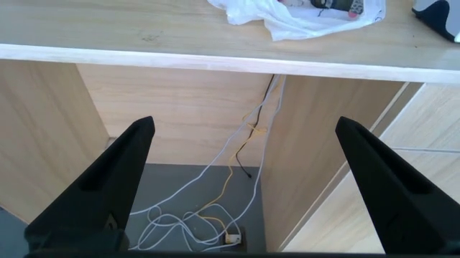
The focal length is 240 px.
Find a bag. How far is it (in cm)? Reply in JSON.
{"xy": [300, 21], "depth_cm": 27.5}
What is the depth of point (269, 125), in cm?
108.9
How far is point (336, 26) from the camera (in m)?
0.262
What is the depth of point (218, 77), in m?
0.912
